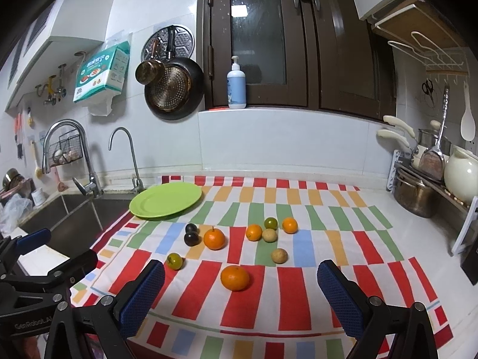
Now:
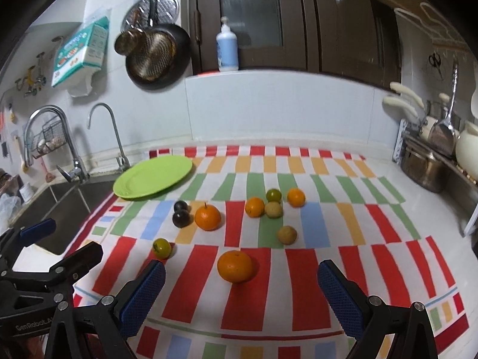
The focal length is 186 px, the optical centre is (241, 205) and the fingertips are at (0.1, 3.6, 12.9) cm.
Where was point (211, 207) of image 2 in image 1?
[217, 230]
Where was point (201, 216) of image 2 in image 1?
[209, 238]
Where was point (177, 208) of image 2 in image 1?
[188, 229]
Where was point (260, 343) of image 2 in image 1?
[251, 339]
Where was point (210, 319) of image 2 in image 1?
[212, 318]
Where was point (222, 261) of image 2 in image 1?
[224, 272]
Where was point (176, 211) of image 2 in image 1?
[188, 232]
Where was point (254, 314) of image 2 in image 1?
[248, 315]
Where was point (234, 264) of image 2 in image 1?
[234, 275]
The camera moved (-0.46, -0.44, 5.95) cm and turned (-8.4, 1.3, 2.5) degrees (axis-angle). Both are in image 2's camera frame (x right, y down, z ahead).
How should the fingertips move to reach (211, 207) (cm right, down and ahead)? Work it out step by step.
Match in image 1: (217, 230)
Lens distortion: small
Corrected for the turn = (217, 230) rotated by (8.4, -1.3, -2.5) degrees = (213, 204)
Shift in y = 204 - 207 = -3 px, too small to triangulate
Depth ≈ 28.0 cm
Right of the camera = (x - centre x) * depth / focal length = (211 - 241) * 28.0 / 186 = -4.5 cm
Down from the camera = (y - centre y) * depth / focal length = (207 - 205) * 28.0 / 186 = 0.3 cm
From the fingertips = (right, down, depth) - fingertips = (-4.5, 0.3, 28.0) - (0.1, 3.6, 12.9) = (-4.6, -3.3, 15.1) cm
Between the fingers? no
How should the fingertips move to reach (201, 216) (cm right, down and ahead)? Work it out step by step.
Match in image 1: (209, 238)
Lens distortion: small
Corrected for the turn = (209, 238) rotated by (8.4, -1.3, -2.5) degrees = (206, 212)
Shift in x = 206 - 201 = 5 px, too small to triangulate
Depth ≈ 27.3 cm
Right of the camera = (x - centre x) * depth / focal length = (201 - 241) * 27.3 / 186 = -5.9 cm
Down from the camera = (y - centre y) * depth / focal length = (216 - 205) * 27.3 / 186 = 1.6 cm
From the fingertips = (right, down, depth) - fingertips = (-5.9, 1.6, 27.3) - (0.1, 3.6, 12.9) = (-6.0, -2.0, 14.4) cm
Between the fingers? no
